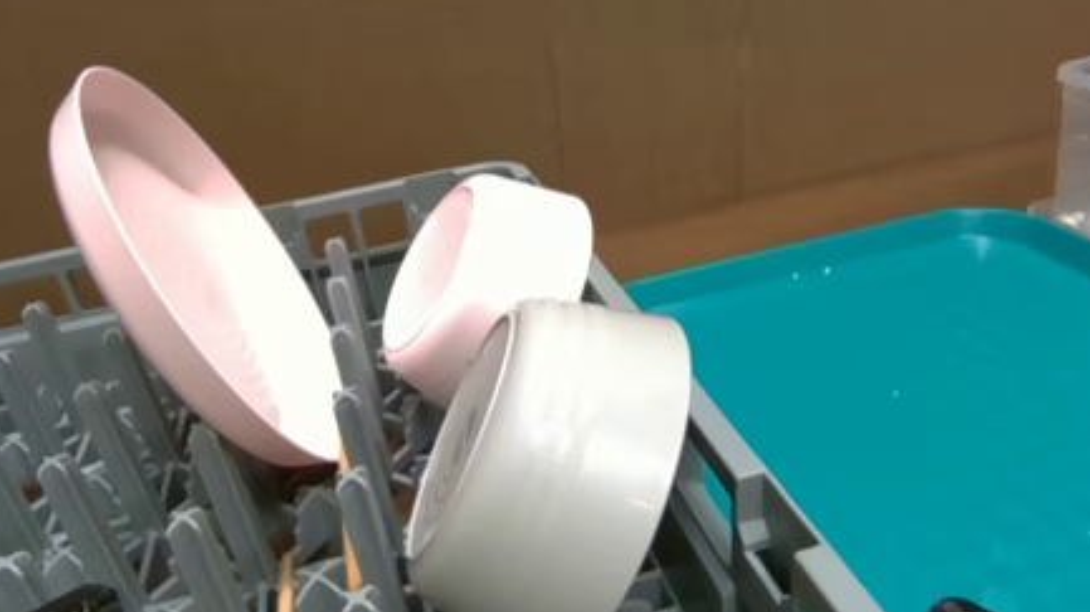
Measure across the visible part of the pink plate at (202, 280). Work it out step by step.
Real size ≈ 15.8 cm
Opposite edges: (70, 93), (324, 459)
Size in pixels = √((324 − 70)² + (459 − 93)²) = 446 px
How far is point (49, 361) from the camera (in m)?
0.432
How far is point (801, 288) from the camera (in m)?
0.507
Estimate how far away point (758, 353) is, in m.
0.450
